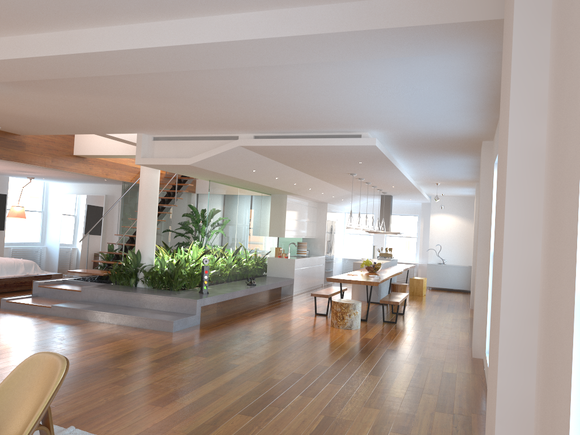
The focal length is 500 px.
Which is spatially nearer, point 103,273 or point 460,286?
point 103,273

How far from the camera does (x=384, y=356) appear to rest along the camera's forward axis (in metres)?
6.04

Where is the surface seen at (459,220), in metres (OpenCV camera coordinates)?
(4.92, 0.09, 14.56)

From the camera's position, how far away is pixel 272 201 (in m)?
11.6

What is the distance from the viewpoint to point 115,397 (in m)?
4.13

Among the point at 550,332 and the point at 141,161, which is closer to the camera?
the point at 550,332

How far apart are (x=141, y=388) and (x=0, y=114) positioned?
416cm

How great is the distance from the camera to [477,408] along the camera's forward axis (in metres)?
4.36

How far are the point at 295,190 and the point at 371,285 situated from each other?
10.1ft

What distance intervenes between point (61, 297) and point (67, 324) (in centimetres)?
141

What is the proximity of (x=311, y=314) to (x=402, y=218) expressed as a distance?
25.6 feet

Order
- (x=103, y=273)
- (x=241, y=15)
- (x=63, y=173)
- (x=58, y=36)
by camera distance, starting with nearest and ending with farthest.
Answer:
(x=241, y=15), (x=58, y=36), (x=103, y=273), (x=63, y=173)

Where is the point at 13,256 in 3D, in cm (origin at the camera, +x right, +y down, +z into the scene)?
(-673, 95, 1224)

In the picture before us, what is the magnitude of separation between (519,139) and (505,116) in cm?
26

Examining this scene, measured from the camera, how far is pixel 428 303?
1125 centimetres

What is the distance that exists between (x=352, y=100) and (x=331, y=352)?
121 inches

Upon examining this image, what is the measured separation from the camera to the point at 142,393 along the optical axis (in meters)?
4.26

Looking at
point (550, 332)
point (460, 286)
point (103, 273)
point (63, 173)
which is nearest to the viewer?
point (550, 332)

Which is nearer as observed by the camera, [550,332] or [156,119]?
[550,332]

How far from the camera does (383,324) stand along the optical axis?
820 centimetres

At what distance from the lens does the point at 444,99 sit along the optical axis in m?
4.54

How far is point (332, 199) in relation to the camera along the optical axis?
1323cm

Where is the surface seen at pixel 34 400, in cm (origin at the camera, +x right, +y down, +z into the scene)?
(-126, 90, 247)
